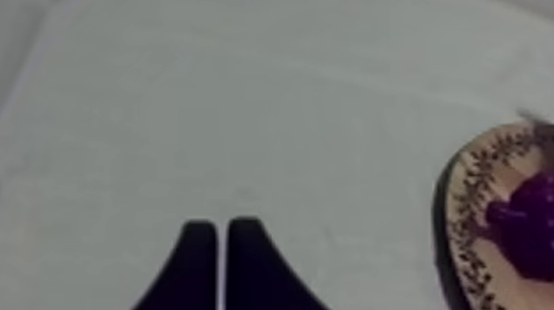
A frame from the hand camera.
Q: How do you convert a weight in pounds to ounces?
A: Multiply the number of pounds by 16 to get ounces.
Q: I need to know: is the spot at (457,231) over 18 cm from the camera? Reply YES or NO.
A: YES
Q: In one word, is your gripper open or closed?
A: Closed
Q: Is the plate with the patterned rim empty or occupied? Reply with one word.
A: Occupied
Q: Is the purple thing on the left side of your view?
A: No, it's on the right.
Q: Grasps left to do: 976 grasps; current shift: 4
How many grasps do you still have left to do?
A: 976 grasps
